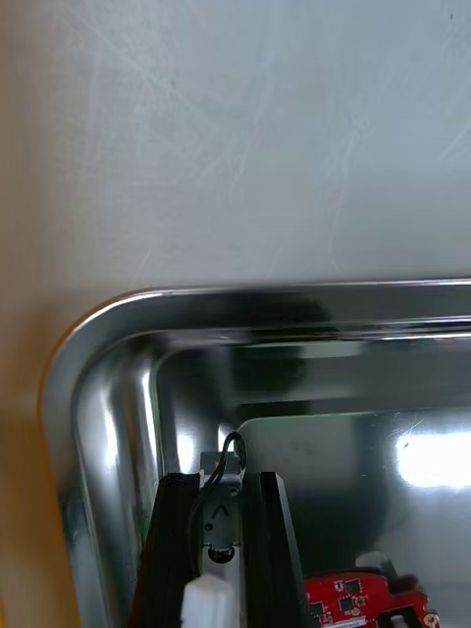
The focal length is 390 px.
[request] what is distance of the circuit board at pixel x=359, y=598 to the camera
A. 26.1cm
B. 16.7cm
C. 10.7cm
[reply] B. 16.7cm
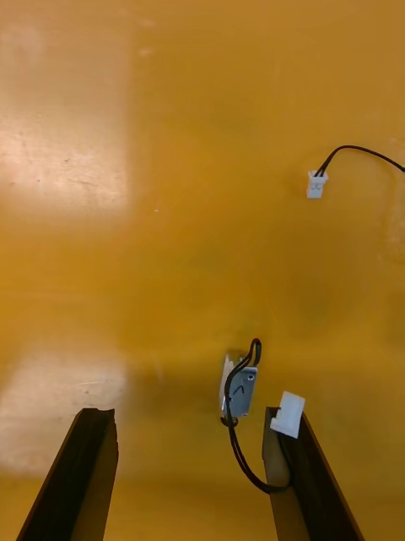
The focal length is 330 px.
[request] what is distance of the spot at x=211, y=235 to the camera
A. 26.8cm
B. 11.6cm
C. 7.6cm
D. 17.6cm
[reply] B. 11.6cm
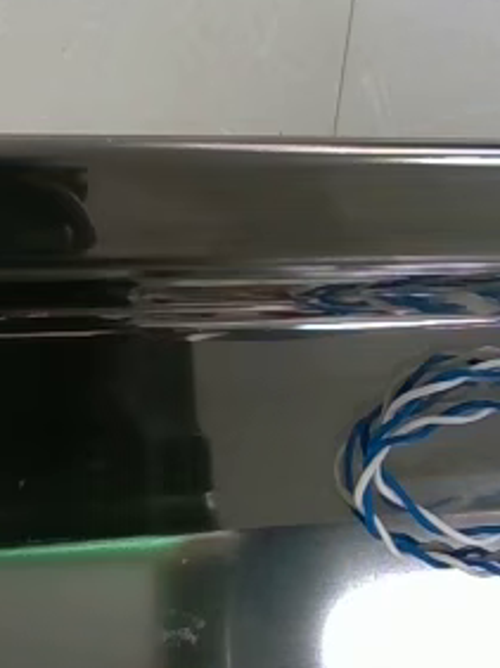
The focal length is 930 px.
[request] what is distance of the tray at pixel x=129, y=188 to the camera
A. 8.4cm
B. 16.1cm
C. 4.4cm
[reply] A. 8.4cm
